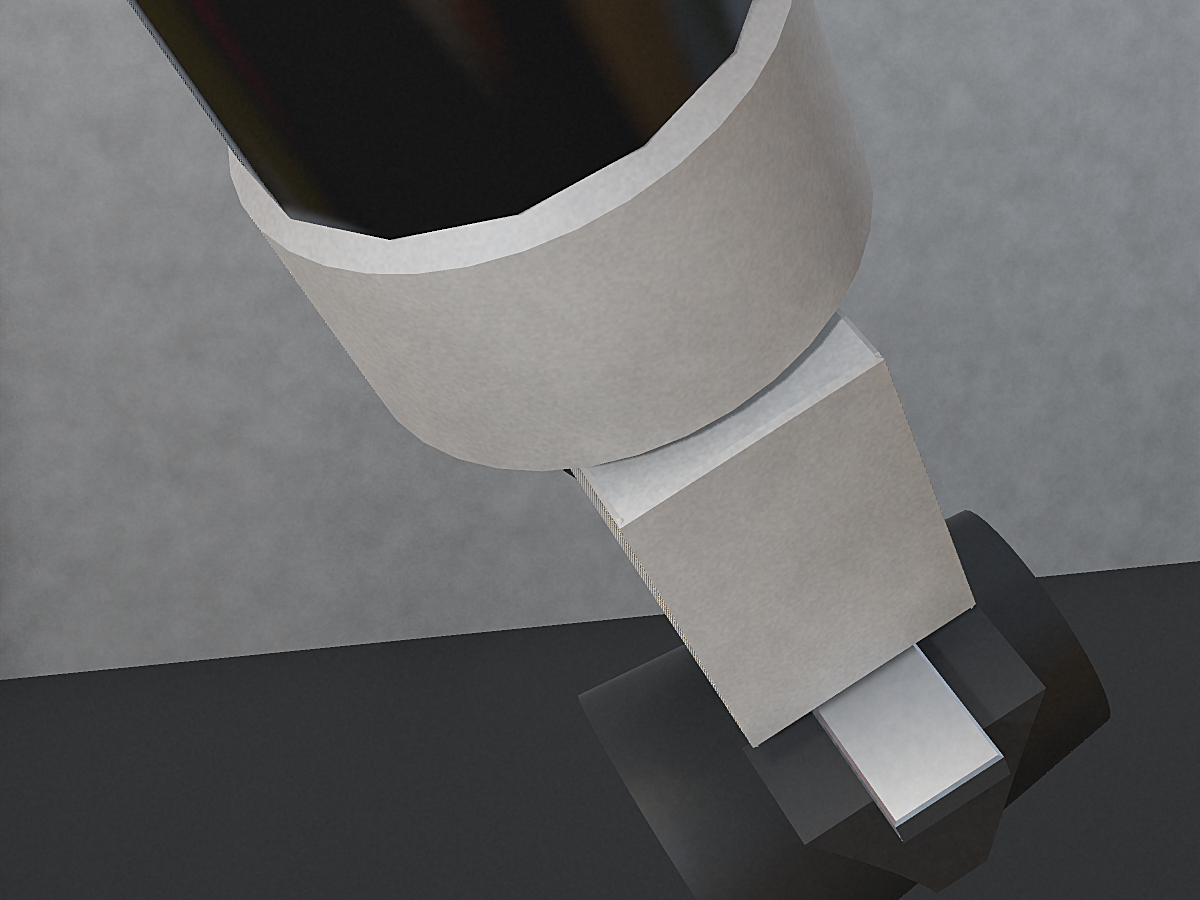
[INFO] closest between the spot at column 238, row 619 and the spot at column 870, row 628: the spot at column 870, row 628
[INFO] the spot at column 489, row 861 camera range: 2.38 m
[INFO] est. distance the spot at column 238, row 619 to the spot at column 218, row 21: 2.77 m
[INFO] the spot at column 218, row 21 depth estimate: 0.18 m
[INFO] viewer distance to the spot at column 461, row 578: 2.96 m
